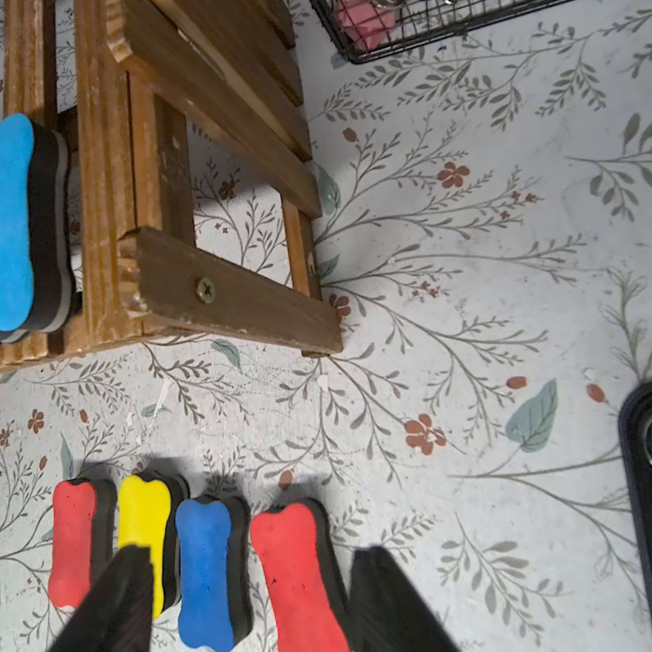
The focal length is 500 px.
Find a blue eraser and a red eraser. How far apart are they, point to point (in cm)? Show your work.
Blue eraser: pixel (215, 616), depth ~ 26.8 cm
Red eraser: pixel (290, 532), depth ~ 25.8 cm
Gap across the image ~ 6.1 cm
Depth gap = 26.8 - 25.8 = 1.0 cm
Total distance = sqrt(gap across the image**2 + depth gap**2) = sqrt(6.1**2 + 1.0**2) = 6.2 cm
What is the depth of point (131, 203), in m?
0.169
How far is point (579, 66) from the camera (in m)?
0.252
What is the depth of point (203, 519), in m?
0.281
